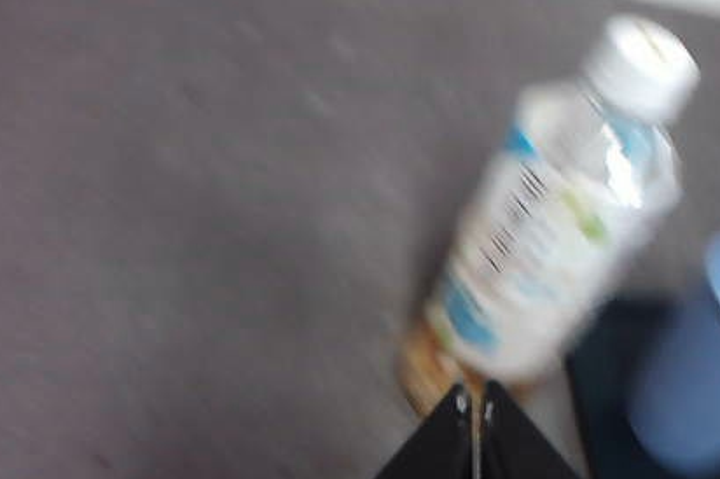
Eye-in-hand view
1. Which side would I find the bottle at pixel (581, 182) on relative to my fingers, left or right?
right
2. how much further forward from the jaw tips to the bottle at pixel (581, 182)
approx. 6.0 in
